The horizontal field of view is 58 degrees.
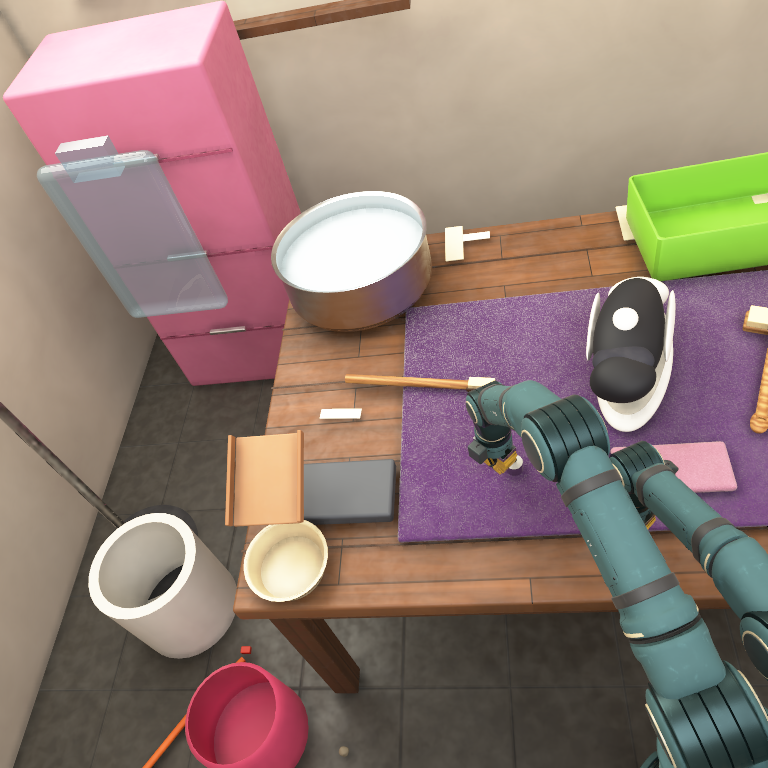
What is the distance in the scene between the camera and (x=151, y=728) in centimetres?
203.4

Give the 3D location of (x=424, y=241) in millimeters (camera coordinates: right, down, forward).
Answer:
(103, -362, 1771)

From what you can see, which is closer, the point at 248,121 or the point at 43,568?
the point at 248,121

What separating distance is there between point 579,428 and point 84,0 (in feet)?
7.263

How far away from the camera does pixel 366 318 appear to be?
1.751 metres

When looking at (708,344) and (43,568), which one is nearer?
(708,344)

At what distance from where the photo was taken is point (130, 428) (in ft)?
9.120

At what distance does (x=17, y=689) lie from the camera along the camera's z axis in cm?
208.6

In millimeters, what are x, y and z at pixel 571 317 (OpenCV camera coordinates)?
(454, -161, 1689)

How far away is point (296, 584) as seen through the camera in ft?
4.637

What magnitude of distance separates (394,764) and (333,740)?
18.2 cm

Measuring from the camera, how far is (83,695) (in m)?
2.135

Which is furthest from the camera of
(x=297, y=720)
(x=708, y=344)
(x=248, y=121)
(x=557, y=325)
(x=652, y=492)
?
(x=248, y=121)

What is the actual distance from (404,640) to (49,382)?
4.722ft

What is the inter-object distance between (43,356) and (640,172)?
88.15 inches

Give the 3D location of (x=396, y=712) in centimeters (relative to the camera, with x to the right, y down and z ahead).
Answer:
(3.5, 90.8, 193.0)

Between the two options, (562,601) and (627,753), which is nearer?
(562,601)

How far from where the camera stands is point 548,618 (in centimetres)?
200.7

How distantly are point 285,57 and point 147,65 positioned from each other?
2.167ft

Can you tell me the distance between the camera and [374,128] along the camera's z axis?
2538 mm

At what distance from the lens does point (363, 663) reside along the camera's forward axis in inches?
79.95

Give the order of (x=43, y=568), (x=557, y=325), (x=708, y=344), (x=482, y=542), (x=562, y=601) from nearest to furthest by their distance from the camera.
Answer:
(x=562, y=601), (x=482, y=542), (x=708, y=344), (x=557, y=325), (x=43, y=568)

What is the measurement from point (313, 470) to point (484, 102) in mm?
1563
